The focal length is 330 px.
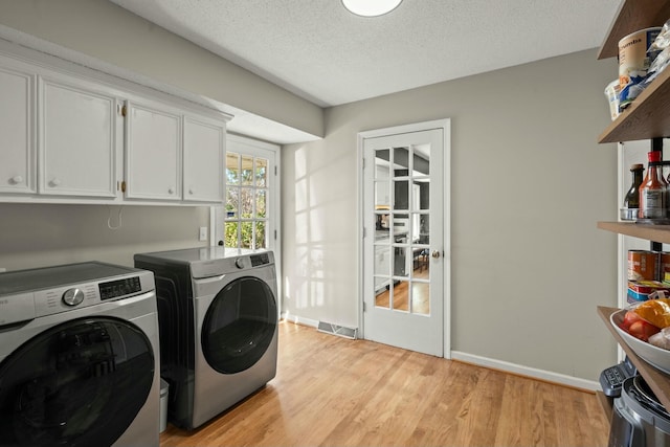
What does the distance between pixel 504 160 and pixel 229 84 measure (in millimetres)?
2169

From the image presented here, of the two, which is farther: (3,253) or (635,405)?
(3,253)

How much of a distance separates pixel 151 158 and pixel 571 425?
2.99m

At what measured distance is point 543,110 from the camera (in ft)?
7.86

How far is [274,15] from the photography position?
73.4 inches

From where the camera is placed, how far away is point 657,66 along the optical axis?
793 millimetres

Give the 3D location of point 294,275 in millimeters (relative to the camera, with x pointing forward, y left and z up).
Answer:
(3746, 464, -603)

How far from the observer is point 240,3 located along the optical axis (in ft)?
5.79

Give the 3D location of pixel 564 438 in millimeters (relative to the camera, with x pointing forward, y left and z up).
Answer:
(1805, -1276, -1191)

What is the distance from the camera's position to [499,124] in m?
2.56

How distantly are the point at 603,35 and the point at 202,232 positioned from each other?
10.4 feet

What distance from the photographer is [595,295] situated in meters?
2.25

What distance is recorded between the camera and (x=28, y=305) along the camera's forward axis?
1206 millimetres

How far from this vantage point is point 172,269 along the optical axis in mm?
1902

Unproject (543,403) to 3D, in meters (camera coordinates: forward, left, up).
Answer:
(2.13, -1.37, -1.18)

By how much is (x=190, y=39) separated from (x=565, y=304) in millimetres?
3156

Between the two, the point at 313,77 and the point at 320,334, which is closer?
the point at 313,77

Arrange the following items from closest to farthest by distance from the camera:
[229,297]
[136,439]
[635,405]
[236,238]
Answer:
[635,405]
[136,439]
[229,297]
[236,238]

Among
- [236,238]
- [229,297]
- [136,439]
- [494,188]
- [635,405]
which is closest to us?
[635,405]

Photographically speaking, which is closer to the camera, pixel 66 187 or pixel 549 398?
pixel 66 187

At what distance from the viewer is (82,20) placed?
164cm

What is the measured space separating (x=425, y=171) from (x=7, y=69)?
269 centimetres

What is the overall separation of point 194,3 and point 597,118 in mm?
2637
